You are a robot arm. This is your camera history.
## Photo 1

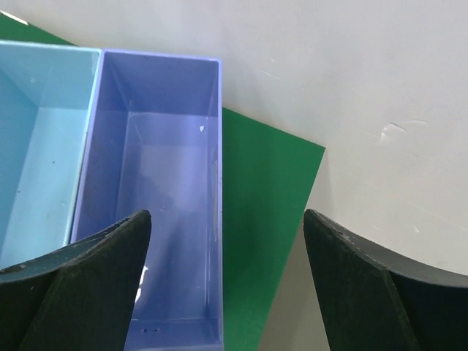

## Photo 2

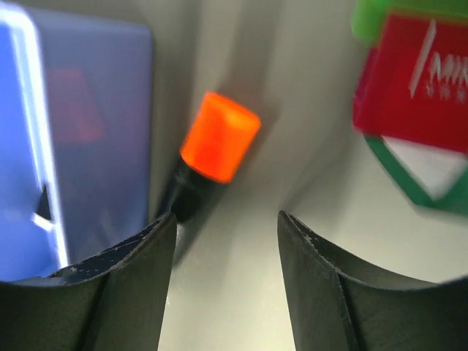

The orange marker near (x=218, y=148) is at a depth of 0.128 metres.
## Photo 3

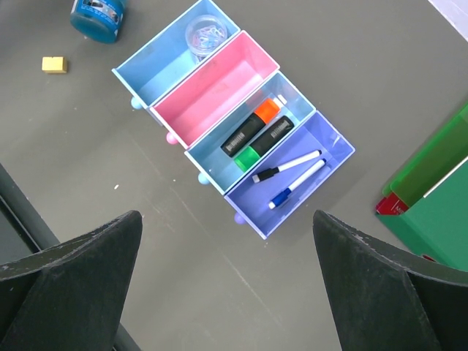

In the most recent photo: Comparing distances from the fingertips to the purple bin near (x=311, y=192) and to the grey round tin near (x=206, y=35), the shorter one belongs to the purple bin.
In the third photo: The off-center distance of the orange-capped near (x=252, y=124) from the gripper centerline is 0.032 metres right.
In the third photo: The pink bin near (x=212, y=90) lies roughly 0.338 metres from the fingertips.
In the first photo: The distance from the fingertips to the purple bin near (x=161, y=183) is 0.087 metres.
